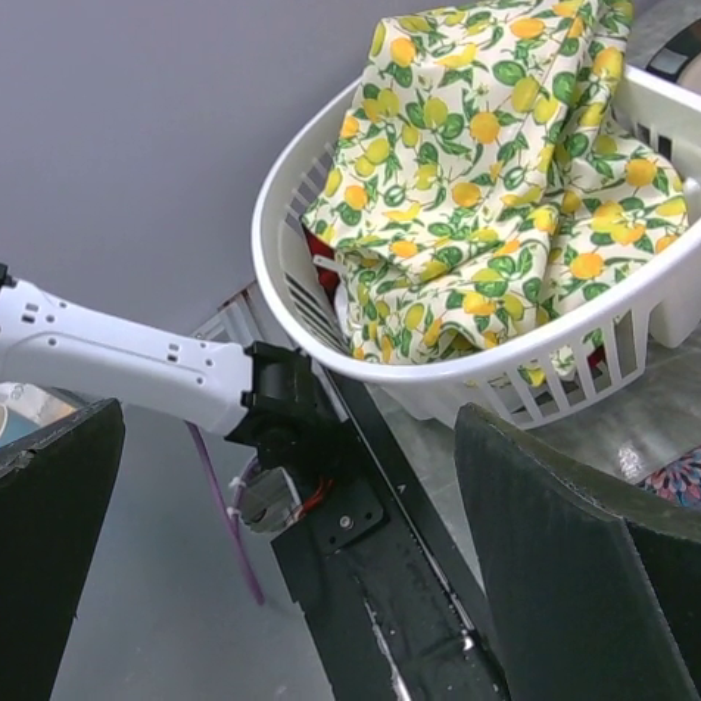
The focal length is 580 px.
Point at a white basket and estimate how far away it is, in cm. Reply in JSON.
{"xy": [673, 317], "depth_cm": 40.5}
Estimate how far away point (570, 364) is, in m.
0.400
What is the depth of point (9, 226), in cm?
63.3
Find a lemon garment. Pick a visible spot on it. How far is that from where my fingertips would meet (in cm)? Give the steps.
Where the fingertips would meet: pixel (283, 416), depth ~ 14.9 cm
Lemon garment: pixel (488, 201), depth ~ 46.2 cm
Forward = object depth - fingertip depth = 46.2 - 14.9 = 31.3 cm
Right of the fingertips ~ 15.3 cm
Down from the fingertips ~ -13.4 cm
Distance = sqrt(forward**2 + right**2 + down**2) = sqrt(31.3**2 + 15.3**2 + (-13.4)**2) = 37.3 cm
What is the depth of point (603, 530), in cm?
7.4
